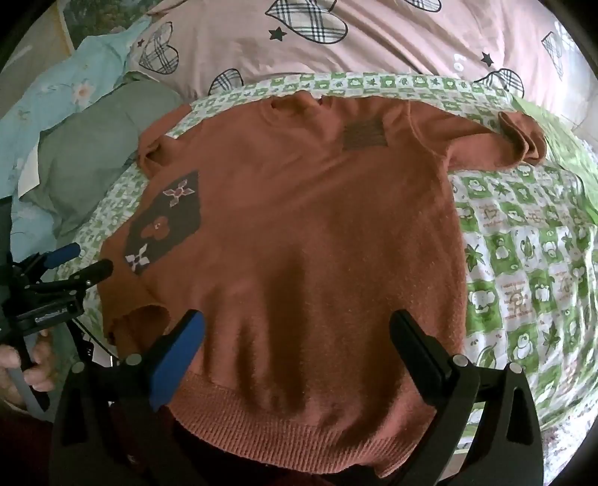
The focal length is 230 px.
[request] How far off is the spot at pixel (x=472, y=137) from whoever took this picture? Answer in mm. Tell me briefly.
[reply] The estimated depth of the spot at pixel (x=472, y=137) from the camera is 233 mm.
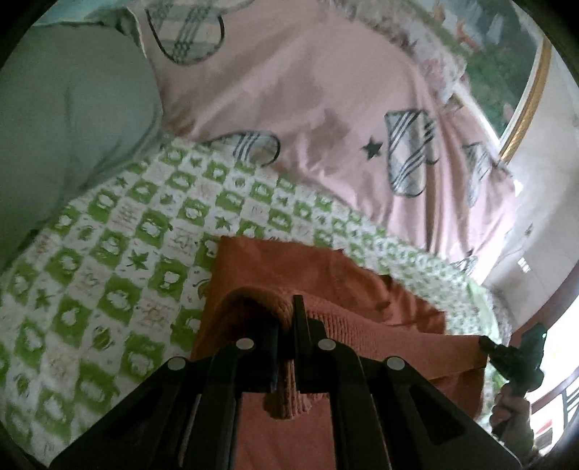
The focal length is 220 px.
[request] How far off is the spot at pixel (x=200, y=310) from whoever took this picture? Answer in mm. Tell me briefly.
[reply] The estimated depth of the spot at pixel (x=200, y=310) from the camera is 212 mm.
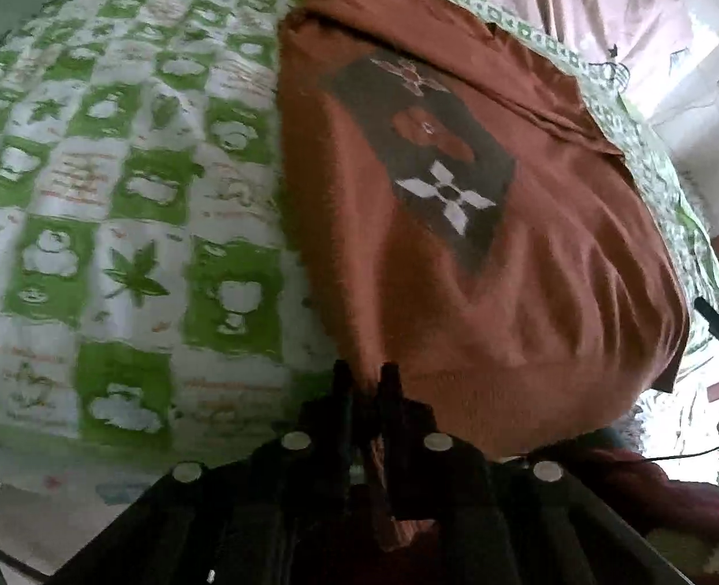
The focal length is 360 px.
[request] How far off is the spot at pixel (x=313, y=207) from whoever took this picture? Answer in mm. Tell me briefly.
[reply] The estimated depth of the spot at pixel (x=313, y=207) from the camera is 157 mm.
